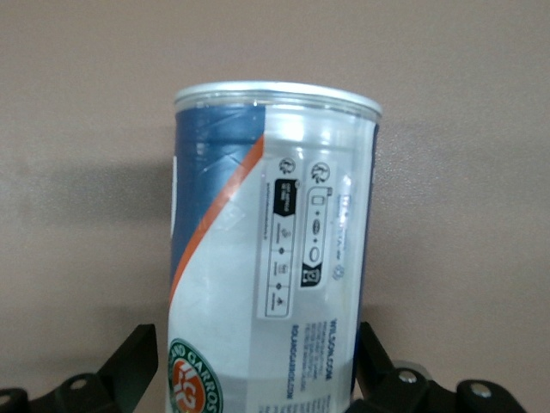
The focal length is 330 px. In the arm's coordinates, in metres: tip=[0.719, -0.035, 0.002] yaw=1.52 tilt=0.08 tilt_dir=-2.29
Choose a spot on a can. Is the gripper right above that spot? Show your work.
Can: pixel (276, 250)
Spot straight below the gripper: (255, 329)
Error right in the picture ≈ 0.014 m
Error up in the picture ≈ 0.050 m
Picture right, in the arm's axes = (cos(yaw), sin(yaw)) = (cos(1.52), sin(1.52)) = (0.051, 0.999)
Picture up, in the arm's axes = (-sin(yaw), cos(yaw)) = (-0.999, 0.051)
Move = error right × picture right + error up × picture up = 0.014 × (0.051, 0.999) + 0.050 × (-0.999, 0.051) = (-0.049, 0.017) m
Goal = tip + move = (0.719, -0.035) + (-0.049, 0.017) = (0.670, -0.018) m
Distance to move = √((-0.049)² + 0.017²) = 0.052 m
Lined up (within 0.02 m)? 0.052 ≥ 0.02, so no
